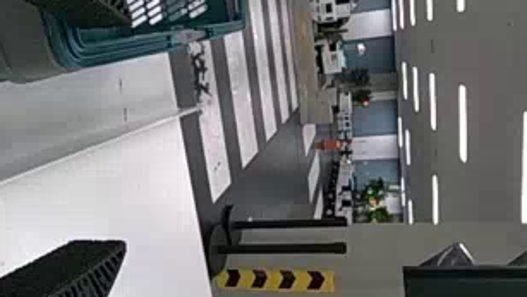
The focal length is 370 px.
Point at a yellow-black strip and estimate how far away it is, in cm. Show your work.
Pixel: (285, 280)
Edge pixels: (217, 281), (333, 281)
Size in pixels = 333 − 217 = 116 px
Real size ≈ 78.4 cm
Depth = focal length × real size ÷ size in pixels = 370 × 78.4 ÷ 116 = 250.1 cm
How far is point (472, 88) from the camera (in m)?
5.417
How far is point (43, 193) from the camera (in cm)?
33.5
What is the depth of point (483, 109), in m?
5.033
